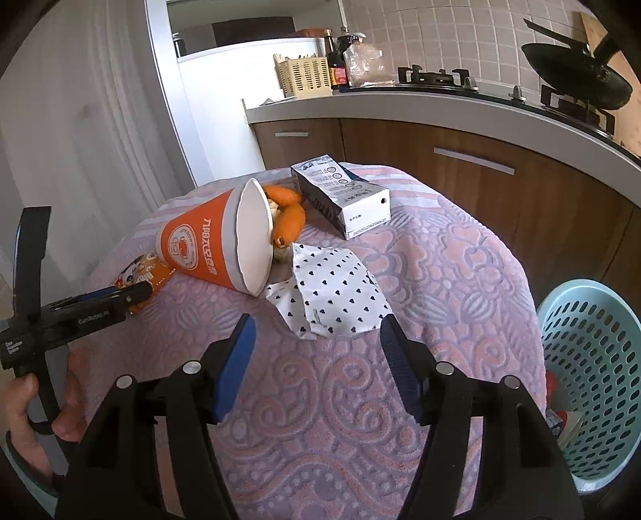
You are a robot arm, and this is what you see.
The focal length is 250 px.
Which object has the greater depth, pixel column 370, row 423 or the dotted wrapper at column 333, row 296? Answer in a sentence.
Seen from the camera, of pixel column 370, row 423 and the dotted wrapper at column 333, row 296 the further one is the dotted wrapper at column 333, row 296.
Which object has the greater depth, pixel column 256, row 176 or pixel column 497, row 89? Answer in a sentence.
Seen from the camera, of pixel column 256, row 176 and pixel column 497, row 89 the further one is pixel column 497, row 89.
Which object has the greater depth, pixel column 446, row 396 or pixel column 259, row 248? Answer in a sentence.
Seen from the camera, of pixel column 446, row 396 and pixel column 259, row 248 the further one is pixel column 259, row 248.
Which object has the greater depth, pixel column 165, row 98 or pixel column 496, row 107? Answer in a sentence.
Seen from the camera, of pixel column 165, row 98 and pixel column 496, row 107 the further one is pixel column 165, row 98.
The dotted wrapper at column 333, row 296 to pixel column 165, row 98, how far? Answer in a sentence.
Going straight from the dotted wrapper at column 333, row 296 to pixel column 165, row 98 covers 74.9 cm.
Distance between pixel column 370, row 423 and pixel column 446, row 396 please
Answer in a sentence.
Between pixel column 370, row 423 and pixel column 446, row 396, the distance is 7.6 cm.
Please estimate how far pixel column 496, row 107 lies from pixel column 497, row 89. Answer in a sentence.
Measured in 3D, the distance from pixel column 496, row 107 to pixel column 497, row 89 is 57.7 cm.
